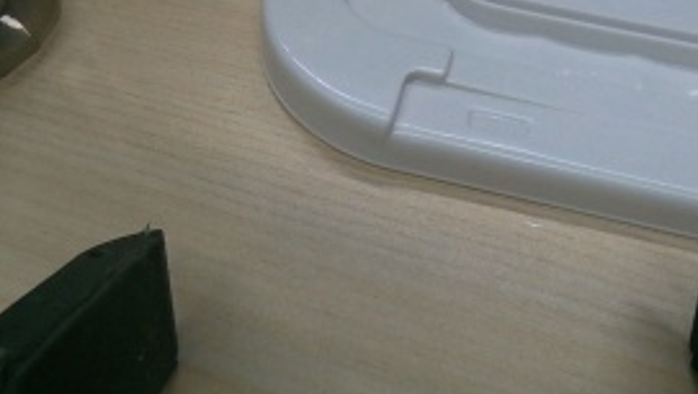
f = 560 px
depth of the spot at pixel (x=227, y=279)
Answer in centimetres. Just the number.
10.6
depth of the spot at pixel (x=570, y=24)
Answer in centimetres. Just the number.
11.8
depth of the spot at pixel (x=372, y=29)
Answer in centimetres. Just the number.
11.8
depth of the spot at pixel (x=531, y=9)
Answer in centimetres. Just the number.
12.0
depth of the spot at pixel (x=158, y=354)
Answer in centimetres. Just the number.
7.9
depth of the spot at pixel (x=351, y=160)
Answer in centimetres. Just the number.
11.7
